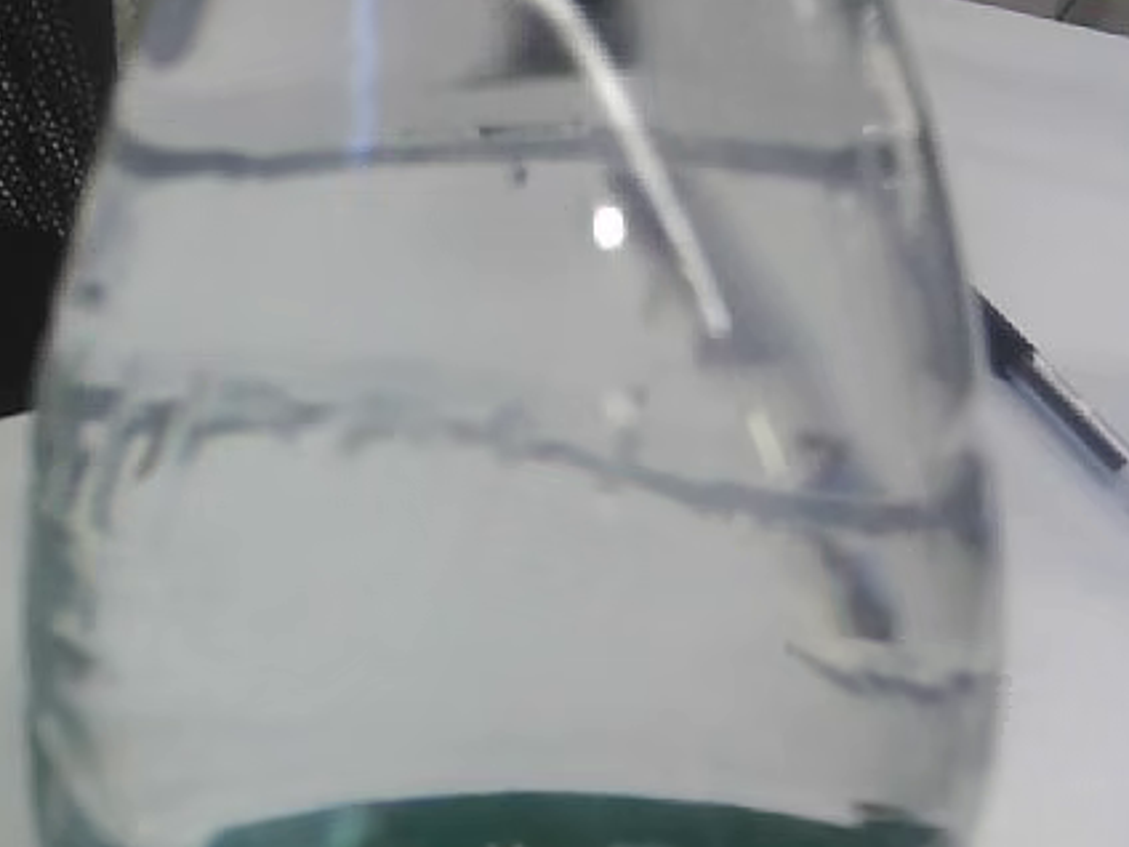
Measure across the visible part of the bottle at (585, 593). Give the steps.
True size ≈ 18.9 cm
Endpoints: (30, 593), (994, 593)
Apparent size = 994 - 30 = 964 px
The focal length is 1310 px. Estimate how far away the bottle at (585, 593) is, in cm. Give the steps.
Depth = focal length × true size / apparent size = 1310 × 18.9 / 964 = 25.7 cm
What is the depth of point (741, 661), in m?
0.234
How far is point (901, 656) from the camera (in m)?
0.244
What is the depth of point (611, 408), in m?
0.298
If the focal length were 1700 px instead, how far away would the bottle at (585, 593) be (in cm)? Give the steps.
Depth = focal length × true size / apparent size = 1700 × 18.9 / 964 = 33.3 cm
